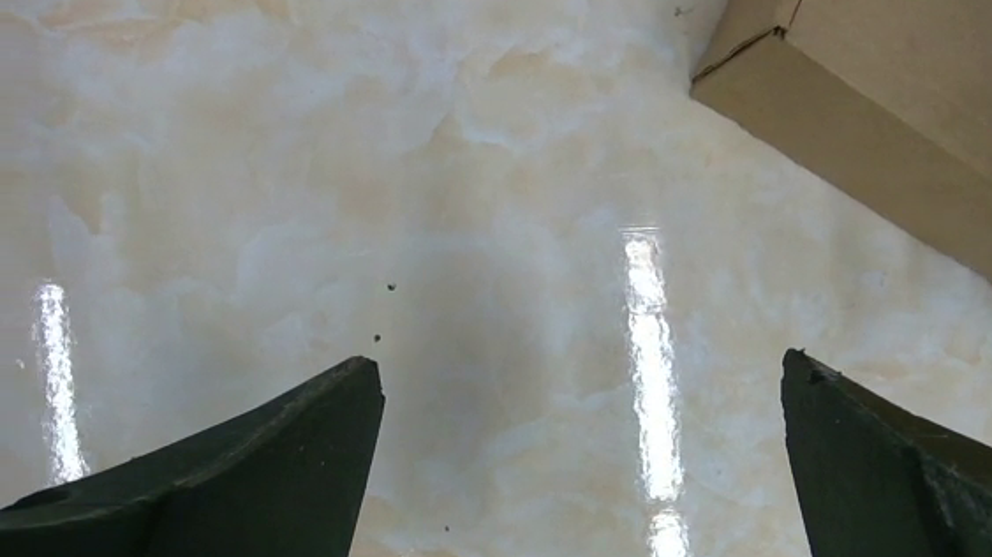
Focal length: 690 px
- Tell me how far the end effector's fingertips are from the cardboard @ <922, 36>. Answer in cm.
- 14.4 cm.
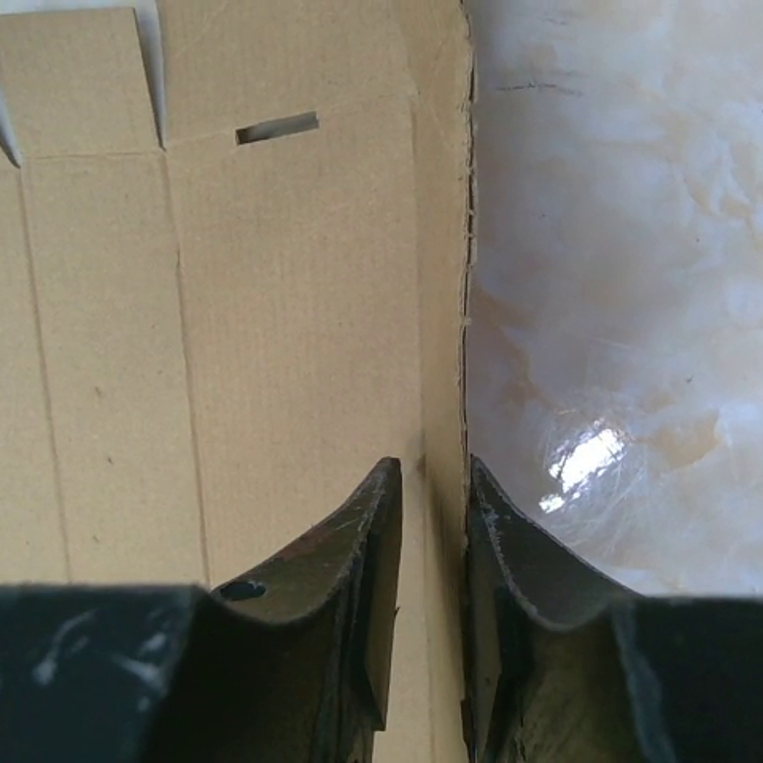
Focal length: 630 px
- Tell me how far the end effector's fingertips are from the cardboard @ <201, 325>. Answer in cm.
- 9.0 cm.
